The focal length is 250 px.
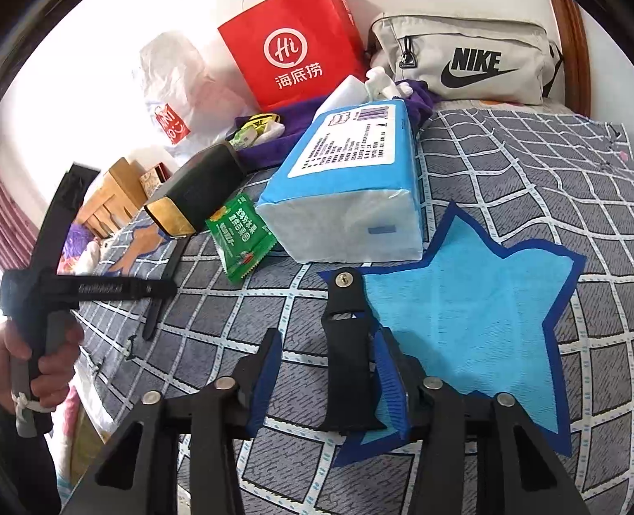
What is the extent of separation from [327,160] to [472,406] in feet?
0.469

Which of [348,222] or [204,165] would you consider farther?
[204,165]

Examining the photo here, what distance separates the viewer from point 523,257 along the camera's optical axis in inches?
4.24

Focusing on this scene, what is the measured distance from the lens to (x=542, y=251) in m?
0.101

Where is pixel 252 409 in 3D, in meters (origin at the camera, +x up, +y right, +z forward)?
(-0.046, -0.020, 0.065)

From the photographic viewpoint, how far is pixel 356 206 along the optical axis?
0.124m

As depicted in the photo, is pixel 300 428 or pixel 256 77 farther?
pixel 256 77

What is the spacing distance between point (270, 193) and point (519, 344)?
0.154 m

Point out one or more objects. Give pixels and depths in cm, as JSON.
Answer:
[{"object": "metal stud", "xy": [344, 279], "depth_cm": 14.8}]

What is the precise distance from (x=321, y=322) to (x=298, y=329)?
0.014 metres

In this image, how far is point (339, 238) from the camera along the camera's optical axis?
0.145 m

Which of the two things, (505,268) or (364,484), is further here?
(505,268)

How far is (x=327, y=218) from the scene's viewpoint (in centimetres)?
13.6

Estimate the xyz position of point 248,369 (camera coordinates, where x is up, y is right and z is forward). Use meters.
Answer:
(-0.039, -0.025, 0.081)

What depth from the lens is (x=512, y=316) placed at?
0.093m

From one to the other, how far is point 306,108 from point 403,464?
514mm

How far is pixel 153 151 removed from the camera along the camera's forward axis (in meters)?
0.750

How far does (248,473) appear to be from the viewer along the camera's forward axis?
3.52 inches
